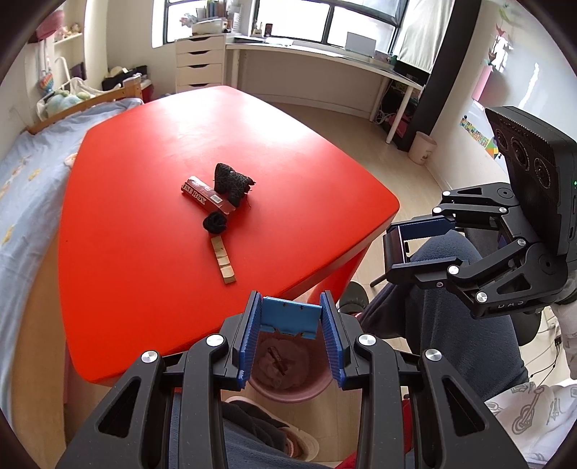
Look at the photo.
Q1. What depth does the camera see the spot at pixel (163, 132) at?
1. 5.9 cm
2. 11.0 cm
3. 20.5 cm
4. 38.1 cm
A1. 4. 38.1 cm

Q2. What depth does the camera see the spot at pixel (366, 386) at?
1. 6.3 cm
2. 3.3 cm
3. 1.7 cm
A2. 1. 6.3 cm

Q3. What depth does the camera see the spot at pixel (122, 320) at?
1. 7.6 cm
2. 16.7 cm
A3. 2. 16.7 cm

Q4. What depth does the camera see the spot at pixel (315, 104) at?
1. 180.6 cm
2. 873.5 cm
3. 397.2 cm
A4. 1. 180.6 cm

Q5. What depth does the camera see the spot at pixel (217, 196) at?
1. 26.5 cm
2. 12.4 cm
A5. 1. 26.5 cm

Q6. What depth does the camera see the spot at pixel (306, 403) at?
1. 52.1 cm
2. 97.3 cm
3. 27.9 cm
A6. 1. 52.1 cm

